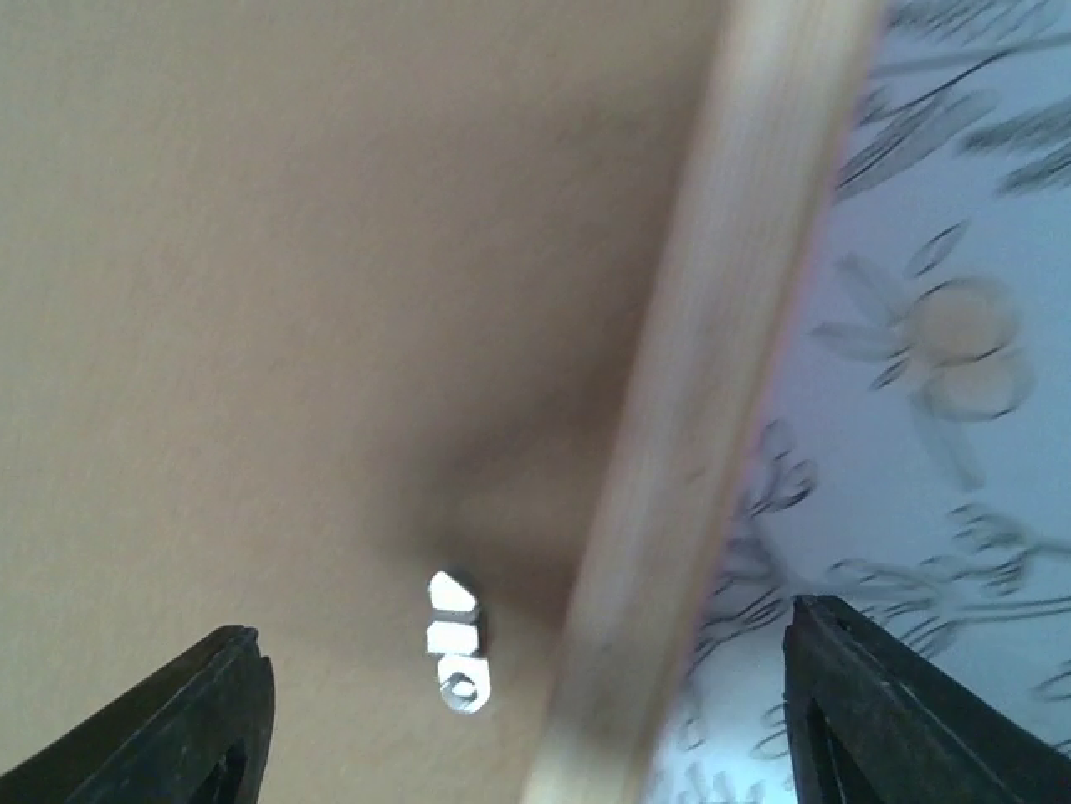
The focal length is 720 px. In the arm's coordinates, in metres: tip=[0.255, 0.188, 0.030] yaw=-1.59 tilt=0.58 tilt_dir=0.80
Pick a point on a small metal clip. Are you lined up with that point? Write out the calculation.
Small metal clip: pixel (457, 640)
Going straight down, the gripper lands at: (545, 623)
Gap right in the image ≈ -0.015 m
Gap up in the image ≈ -0.005 m
Image right, in the arm's axes = (cos(yaw), sin(yaw)) = (cos(-1.59), sin(-1.59)) = (-0.019, -1.000)
Image up, in the arm's axes = (-sin(yaw), cos(yaw)) = (1.000, -0.019)
Move = gap right × image right + gap up × image up = -0.015 × (-0.019, -1.000) + (-0.005) × (1.000, -0.019) = (-0.005, 0.015) m
Goal = tip + move = (0.255, 0.188) + (-0.005, 0.015) = (0.250, 0.203) m
Distance to move = √((-0.005)² + 0.015²) = 0.016 m
Lined up (within 0.02 m)? 0.016 < 0.02, so yes
